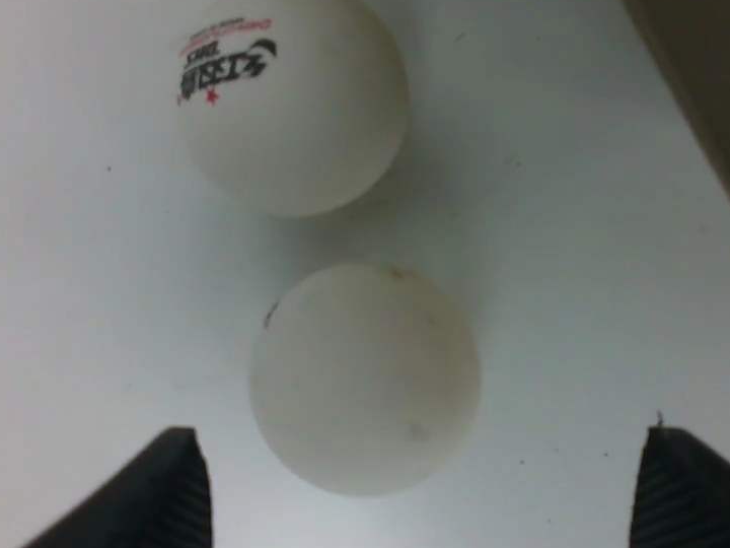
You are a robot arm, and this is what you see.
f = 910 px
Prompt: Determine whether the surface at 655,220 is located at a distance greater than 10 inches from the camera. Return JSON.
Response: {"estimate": false}

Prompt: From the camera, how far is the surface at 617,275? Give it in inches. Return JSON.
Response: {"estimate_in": 6.9}

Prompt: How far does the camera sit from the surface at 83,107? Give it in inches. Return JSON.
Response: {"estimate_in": 7.1}

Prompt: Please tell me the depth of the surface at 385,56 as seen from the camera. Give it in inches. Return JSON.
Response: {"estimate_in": 5.8}

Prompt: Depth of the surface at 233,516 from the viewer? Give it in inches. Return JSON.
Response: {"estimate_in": 7.1}

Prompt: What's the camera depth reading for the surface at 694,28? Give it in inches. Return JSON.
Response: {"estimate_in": 3.5}

